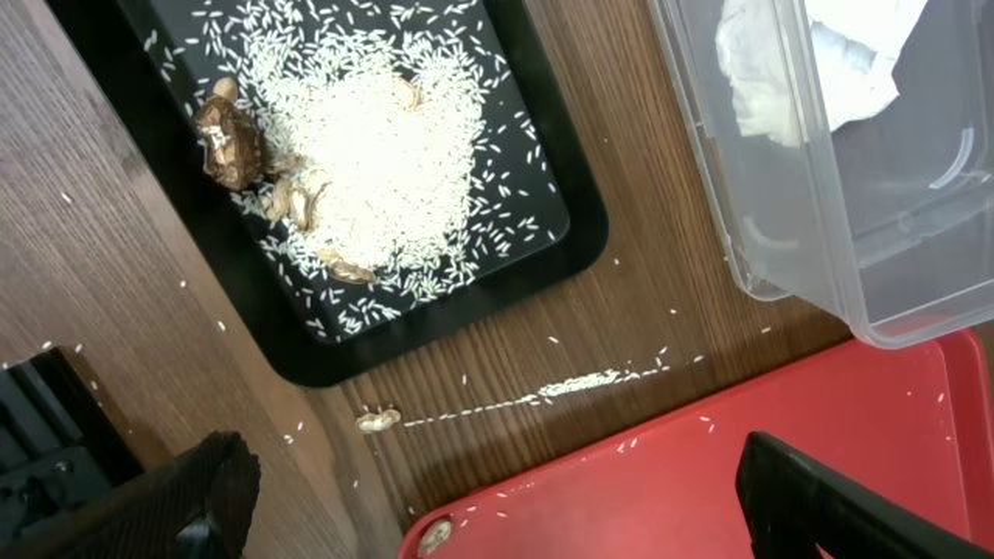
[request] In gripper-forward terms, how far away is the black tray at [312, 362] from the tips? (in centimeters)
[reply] approximately 16.2 cm
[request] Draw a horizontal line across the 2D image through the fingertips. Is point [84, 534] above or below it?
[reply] below
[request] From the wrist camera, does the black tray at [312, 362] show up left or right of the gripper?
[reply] left
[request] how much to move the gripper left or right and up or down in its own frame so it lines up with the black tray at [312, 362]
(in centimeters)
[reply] 10.3 cm left, then 9.3 cm down
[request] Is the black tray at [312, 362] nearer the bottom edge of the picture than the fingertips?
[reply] no
